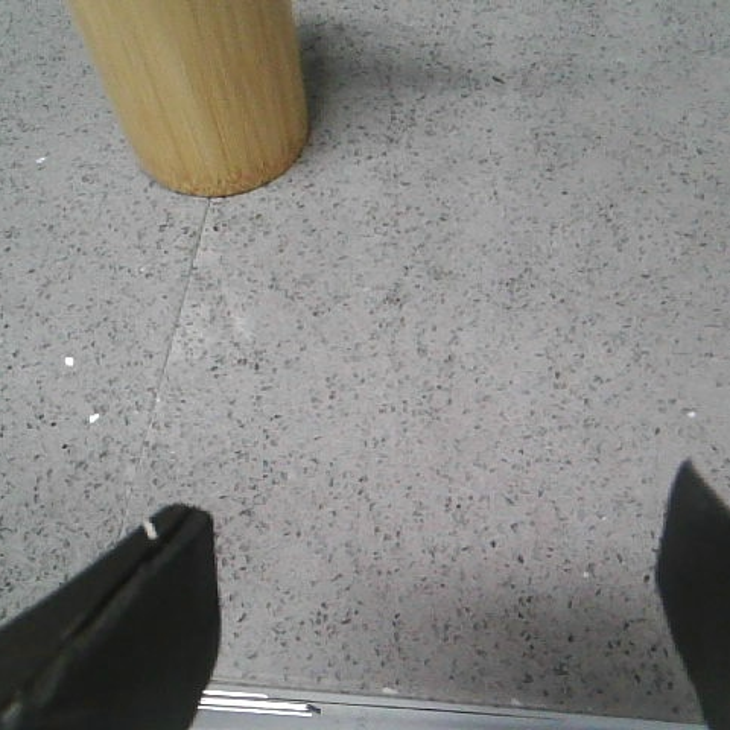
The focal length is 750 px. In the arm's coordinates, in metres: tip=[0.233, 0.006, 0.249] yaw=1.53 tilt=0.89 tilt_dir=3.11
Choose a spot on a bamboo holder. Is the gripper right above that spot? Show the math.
Bamboo holder: pixel (196, 82)
Going straight down, the gripper lands at: (446, 676)
Error right in the picture ≈ -0.084 m
Error up in the picture ≈ 0.193 m
Picture right, in the arm's axes = (cos(yaw), sin(yaw)) = (cos(1.53), sin(1.53)) = (0.041, 0.999)
Picture up, in the arm's axes = (-sin(yaw), cos(yaw)) = (-0.999, 0.041)
Move = error right · picture right + error up · picture up = -0.084 · (0.041, 0.999) + 0.193 · (-0.999, 0.041) = (-0.196, -0.076) m
New position = tip + move = (0.233, 0.006) + (-0.196, -0.076) = (0.037, -0.070) m
Distance to move = √((-0.196)² + (-0.076)²) = 0.210 m
Lined up (within 0.02 m)? 0.210 ≥ 0.02, so no
